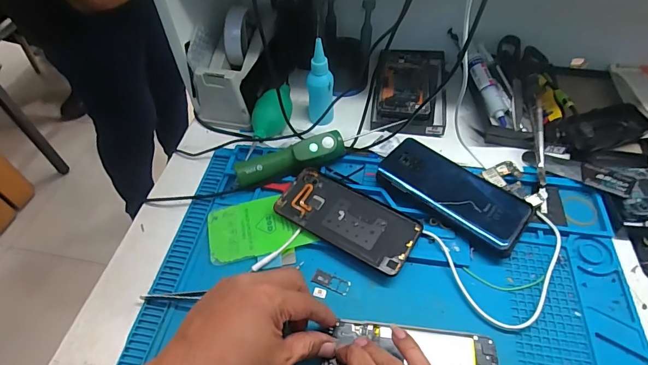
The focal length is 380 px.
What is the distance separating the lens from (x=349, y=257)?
1.347ft

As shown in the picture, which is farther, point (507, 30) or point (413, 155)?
point (507, 30)

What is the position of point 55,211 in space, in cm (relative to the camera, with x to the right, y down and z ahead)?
(-97.7, 10.6, 139.0)

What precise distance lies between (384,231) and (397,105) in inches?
7.99

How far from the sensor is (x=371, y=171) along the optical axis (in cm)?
49.1

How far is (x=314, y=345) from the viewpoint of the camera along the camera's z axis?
0.331m

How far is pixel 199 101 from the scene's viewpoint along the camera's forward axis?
536 millimetres

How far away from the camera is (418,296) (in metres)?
0.390

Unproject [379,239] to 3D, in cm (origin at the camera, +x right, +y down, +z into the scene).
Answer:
(6.0, 6.2, 41.5)

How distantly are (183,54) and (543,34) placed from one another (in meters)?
0.522

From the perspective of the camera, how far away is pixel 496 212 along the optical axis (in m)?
0.417

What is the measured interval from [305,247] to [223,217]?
10.5 centimetres

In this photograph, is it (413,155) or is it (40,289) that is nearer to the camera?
(413,155)

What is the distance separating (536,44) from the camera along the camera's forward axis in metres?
0.583

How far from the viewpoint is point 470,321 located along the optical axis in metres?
0.371

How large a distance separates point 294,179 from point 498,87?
12.16 inches

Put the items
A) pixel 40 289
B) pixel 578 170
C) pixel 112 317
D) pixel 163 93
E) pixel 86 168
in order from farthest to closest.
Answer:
pixel 86 168 > pixel 40 289 > pixel 163 93 > pixel 578 170 > pixel 112 317

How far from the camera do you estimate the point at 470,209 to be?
42.0cm

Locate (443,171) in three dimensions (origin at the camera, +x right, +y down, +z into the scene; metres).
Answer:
(0.143, -0.013, 0.455)

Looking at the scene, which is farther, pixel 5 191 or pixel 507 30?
pixel 5 191

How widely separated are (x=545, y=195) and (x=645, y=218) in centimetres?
10.3

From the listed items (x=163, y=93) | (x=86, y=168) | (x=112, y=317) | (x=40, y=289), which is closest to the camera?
(x=112, y=317)

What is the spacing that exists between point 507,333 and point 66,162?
1.623 m
